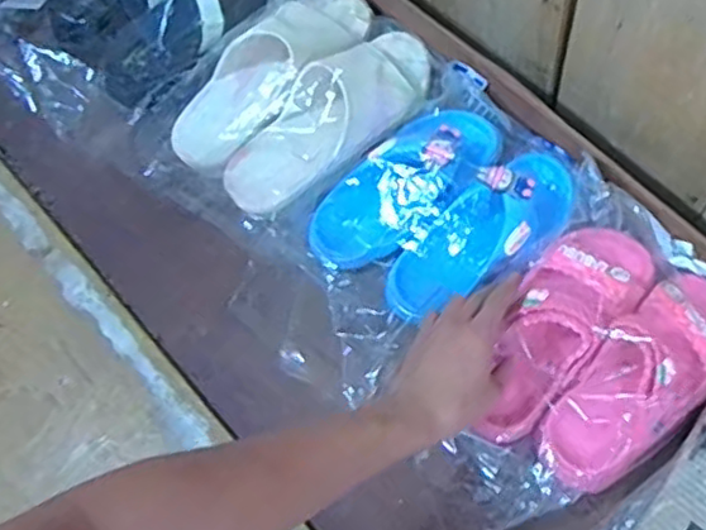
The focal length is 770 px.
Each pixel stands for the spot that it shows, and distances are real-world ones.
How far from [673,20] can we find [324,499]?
46.7 centimetres

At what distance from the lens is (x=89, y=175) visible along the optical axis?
31.69 inches

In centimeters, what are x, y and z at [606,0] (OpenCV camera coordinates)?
(22.6, -23.5, 65.9)

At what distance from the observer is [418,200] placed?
713 mm

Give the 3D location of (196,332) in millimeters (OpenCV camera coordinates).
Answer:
(-145, 62, 737)

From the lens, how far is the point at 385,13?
82.4 centimetres

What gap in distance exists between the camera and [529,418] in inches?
25.20

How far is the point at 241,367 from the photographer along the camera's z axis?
0.71 metres

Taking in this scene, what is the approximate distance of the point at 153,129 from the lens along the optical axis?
2.566ft

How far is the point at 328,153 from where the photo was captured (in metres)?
0.73

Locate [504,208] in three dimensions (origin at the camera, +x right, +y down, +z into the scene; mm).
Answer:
(137, -51, 682)

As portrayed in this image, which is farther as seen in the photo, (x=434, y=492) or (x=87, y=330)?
(x=87, y=330)

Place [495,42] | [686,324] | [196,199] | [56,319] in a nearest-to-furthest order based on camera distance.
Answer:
[686,324] → [196,199] → [56,319] → [495,42]

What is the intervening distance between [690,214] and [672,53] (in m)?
0.22

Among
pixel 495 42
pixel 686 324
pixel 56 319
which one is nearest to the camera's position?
pixel 686 324

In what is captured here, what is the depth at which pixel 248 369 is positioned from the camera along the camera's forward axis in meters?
0.71

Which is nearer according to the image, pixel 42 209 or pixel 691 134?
pixel 691 134

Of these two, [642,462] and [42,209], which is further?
[42,209]

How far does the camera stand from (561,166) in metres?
0.72

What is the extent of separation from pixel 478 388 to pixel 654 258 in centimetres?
21.0

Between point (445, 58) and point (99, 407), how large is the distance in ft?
1.56

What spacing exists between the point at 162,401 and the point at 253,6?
0.41 meters

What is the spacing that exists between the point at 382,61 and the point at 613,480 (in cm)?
44.7
